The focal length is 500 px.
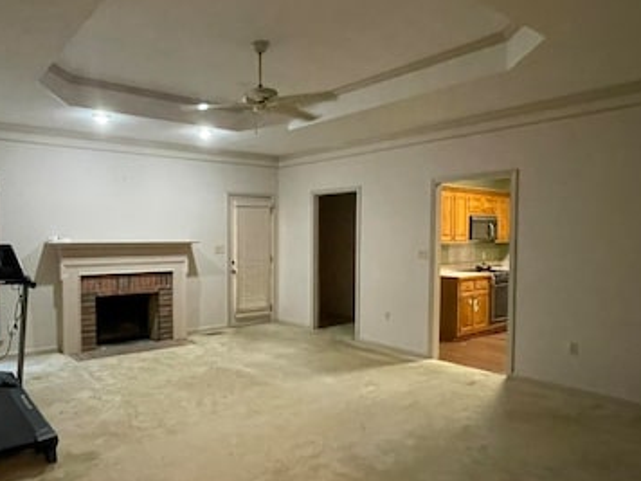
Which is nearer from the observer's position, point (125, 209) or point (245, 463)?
point (245, 463)

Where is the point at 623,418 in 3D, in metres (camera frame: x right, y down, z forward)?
(2.28, 1.38, 4.26)

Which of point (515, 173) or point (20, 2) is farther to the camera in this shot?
point (515, 173)

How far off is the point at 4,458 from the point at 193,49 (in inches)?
122

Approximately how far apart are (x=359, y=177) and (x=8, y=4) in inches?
185

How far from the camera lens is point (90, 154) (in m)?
5.70

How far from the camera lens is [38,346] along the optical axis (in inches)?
207

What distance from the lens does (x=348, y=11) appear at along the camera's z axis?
324 cm

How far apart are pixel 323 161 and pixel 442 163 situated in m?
1.89

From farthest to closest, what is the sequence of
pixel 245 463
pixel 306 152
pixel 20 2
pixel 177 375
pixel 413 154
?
pixel 306 152 → pixel 413 154 → pixel 177 375 → pixel 245 463 → pixel 20 2

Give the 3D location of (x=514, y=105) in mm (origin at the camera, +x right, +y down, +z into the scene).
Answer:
(1699, -1223, 4943)

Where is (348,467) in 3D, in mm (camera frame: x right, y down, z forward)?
(147, 1391, 3071)

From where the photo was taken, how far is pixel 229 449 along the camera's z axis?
3184 mm

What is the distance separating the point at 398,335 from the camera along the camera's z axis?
6158mm

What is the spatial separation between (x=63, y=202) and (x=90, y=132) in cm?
89

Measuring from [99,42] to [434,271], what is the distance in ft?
13.5

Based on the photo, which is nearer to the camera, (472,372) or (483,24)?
(483,24)

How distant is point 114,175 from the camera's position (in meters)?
5.93

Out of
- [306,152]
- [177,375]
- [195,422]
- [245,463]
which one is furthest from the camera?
[306,152]

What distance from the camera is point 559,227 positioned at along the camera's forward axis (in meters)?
4.92

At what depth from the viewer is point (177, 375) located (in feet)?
15.5

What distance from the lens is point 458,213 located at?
7.50 meters

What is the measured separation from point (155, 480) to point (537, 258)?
3.93 m
